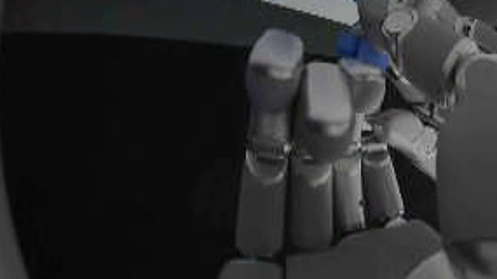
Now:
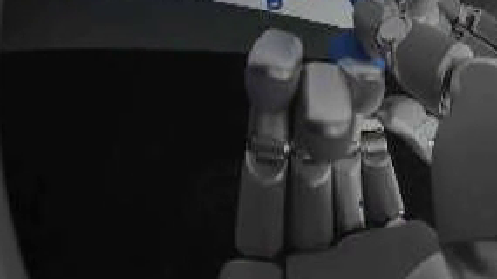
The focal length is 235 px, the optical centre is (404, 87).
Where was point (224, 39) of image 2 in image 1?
[222, 30]
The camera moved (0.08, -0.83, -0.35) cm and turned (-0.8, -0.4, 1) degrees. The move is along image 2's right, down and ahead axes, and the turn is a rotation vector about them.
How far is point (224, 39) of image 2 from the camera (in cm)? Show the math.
Same point in image 1: (222, 30)
Lens distortion: too large to triangulate
Estimated depth ≈ 24.9 cm
